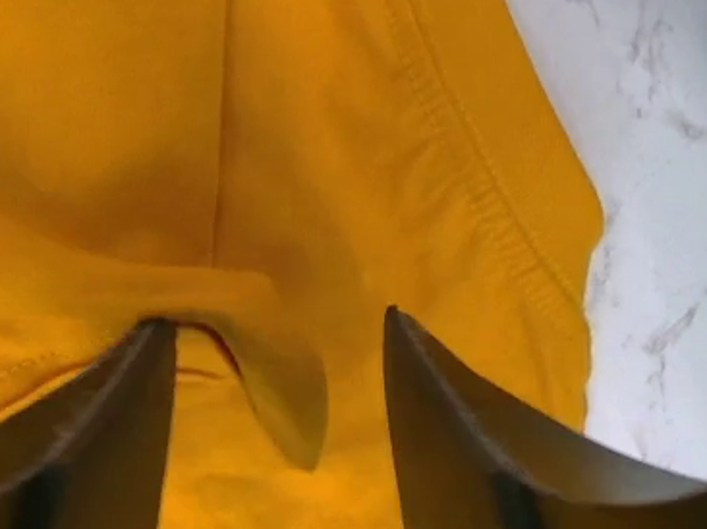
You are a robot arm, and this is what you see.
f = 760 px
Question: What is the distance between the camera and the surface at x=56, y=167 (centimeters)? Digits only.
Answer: 16.2

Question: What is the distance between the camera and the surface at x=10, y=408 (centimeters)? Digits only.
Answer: 16.4

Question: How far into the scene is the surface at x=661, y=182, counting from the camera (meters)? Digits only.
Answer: 0.191

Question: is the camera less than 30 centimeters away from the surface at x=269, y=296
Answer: yep

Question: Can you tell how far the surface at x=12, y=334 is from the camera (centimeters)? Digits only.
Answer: 16.3

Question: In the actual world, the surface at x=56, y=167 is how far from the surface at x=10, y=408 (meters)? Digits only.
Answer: 0.055

